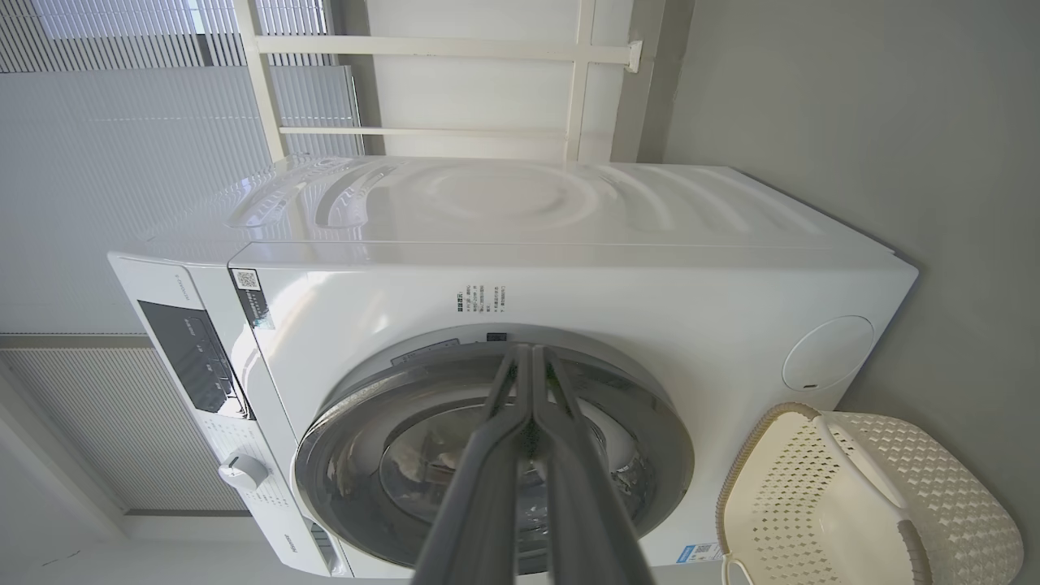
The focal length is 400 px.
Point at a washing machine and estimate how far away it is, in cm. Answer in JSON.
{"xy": [341, 291], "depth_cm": 35.7}
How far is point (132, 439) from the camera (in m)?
1.425
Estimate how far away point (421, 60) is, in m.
0.938
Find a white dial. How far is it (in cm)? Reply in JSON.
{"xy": [244, 472], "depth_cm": 47.2}
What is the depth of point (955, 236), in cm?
36.5
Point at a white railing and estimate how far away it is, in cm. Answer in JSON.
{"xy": [582, 54], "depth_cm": 93.5}
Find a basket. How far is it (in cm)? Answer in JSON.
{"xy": [854, 506], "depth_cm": 49.3}
